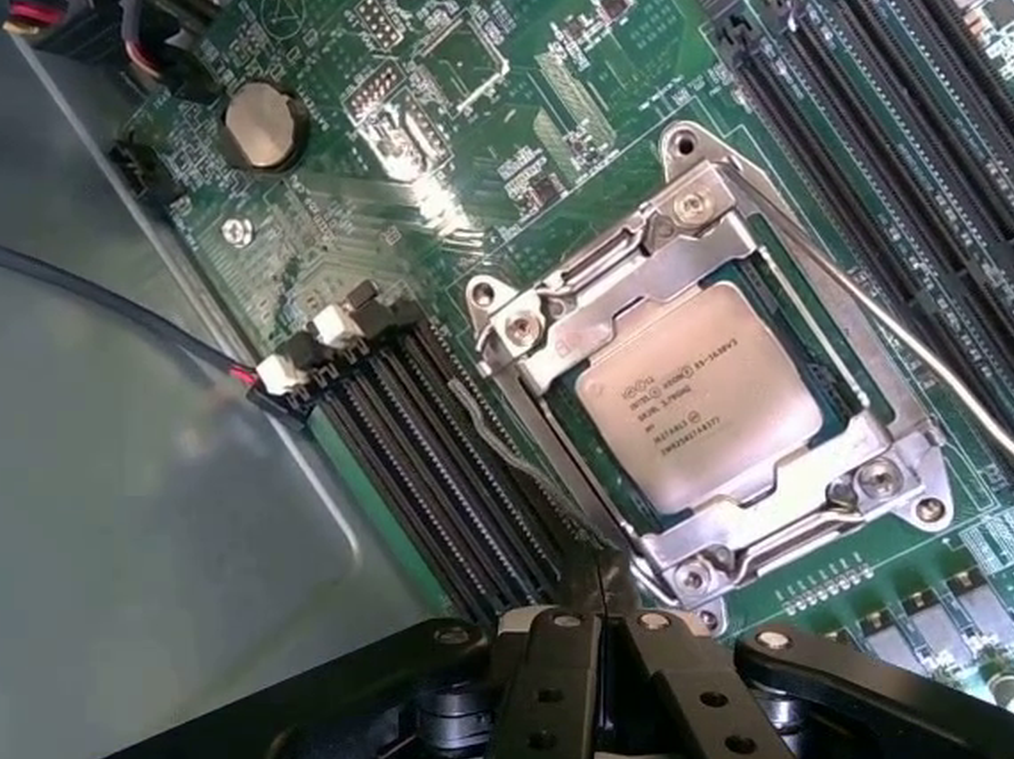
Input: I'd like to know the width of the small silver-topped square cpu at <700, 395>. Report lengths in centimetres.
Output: Roughly 4.3 cm.
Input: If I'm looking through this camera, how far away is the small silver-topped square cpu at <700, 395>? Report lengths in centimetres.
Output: The depth is 15.2 cm.
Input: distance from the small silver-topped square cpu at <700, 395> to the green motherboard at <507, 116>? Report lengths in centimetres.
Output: Straight line: 7.7 cm.
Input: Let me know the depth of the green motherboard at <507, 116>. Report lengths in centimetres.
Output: Approximately 16.0 cm.
